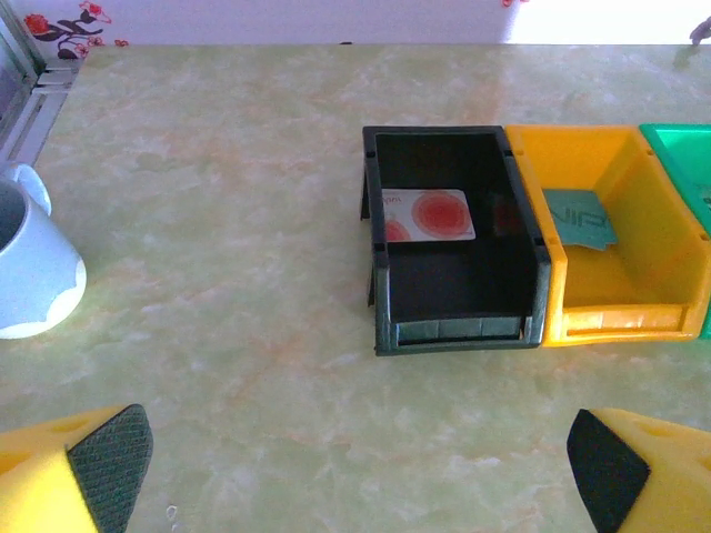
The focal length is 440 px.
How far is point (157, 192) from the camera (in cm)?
41.8
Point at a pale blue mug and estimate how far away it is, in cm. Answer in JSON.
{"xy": [42, 272], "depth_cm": 29.9}
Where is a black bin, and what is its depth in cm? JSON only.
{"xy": [442, 294], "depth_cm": 36.1}
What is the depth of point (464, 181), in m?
0.403
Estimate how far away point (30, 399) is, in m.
0.309
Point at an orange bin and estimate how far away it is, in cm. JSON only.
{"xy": [642, 289], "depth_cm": 36.2}
